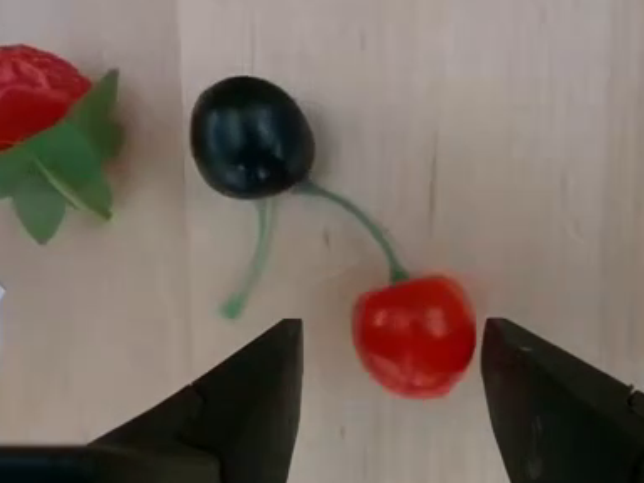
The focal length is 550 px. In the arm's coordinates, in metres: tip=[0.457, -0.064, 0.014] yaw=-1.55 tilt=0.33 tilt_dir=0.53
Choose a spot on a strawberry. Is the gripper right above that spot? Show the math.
Strawberry: pixel (15, 104)
Going straight down, the gripper lands at: (397, 345)
Offset right in the image ~ -0.073 m
Offset up in the image ~ 0.048 m
Image right, in the arm's axes = (cos(yaw), sin(yaw)) = (cos(-1.55), sin(-1.55)) = (0.021, -1.000)
Image up, in the arm's axes = (-sin(yaw), cos(yaw)) = (1.000, 0.021)
Move = offset right * image right + offset up * image up = -0.073 * (0.021, -1.000) + 0.048 * (1.000, 0.021) = (0.046, 0.074) m
Target = tip + move = (0.457, -0.064) + (0.046, 0.074) = (0.503, 0.010) m
Distance to move = sqrt(0.046**2 + 0.074**2) = 0.087 m
Lined up (within 0.02 m)? 0.087 >= 0.02, so no
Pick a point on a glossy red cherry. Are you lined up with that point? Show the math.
Glossy red cherry: pixel (413, 332)
Going straight down, the gripper lands at: (397, 345)
Offset right in the image ~ 0.003 m
Offset up in the image ~ 0.004 m
Image right, in the arm's axes = (cos(yaw), sin(yaw)) = (cos(-1.55), sin(-1.55)) = (0.021, -1.000)
Image up, in the arm's axes = (-sin(yaw), cos(yaw)) = (1.000, 0.021)
Move = offset right * image right + offset up * image up = 0.003 * (0.021, -1.000) + 0.004 * (1.000, 0.021) = (0.004, -0.003) m
Target = tip + move = (0.457, -0.064) + (0.004, -0.003) = (0.461, -0.067) m
Distance to move = sqrt(0.004**2 + (-0.003)**2) = 0.005 m
Lined up (within 0.02 m)? 0.005 < 0.02, so yes
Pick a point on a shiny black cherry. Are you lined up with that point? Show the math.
Shiny black cherry: pixel (254, 136)
Going straight down, the gripper lands at: (397, 345)
Offset right in the image ~ -0.026 m
Offset up in the image ~ 0.041 m
Image right, in the arm's axes = (cos(yaw), sin(yaw)) = (cos(-1.55), sin(-1.55)) = (0.021, -1.000)
Image up, in the arm's axes = (-sin(yaw), cos(yaw)) = (1.000, 0.021)
Move = offset right * image right + offset up * image up = -0.026 * (0.021, -1.000) + 0.041 * (1.000, 0.021) = (0.040, 0.027) m
Target = tip + move = (0.457, -0.064) + (0.040, 0.027) = (0.497, -0.037) m
Distance to move = sqrt(0.040**2 + 0.027**2) = 0.048 m
Lined up (within 0.02 m)? 0.048 >= 0.02, so no
